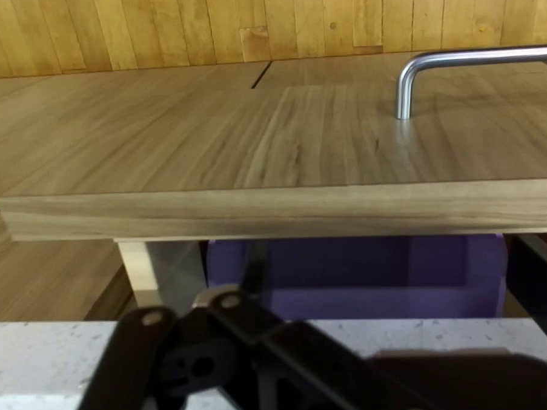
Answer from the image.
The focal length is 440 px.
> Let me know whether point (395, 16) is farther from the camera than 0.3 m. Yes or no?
Yes.
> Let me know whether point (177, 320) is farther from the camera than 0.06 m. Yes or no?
Yes.
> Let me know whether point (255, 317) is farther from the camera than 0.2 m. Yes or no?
No.
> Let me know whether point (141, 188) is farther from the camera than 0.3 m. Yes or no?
No.
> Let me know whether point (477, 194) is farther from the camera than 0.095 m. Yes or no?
Yes.
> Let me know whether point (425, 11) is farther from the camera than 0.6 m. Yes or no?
Yes.
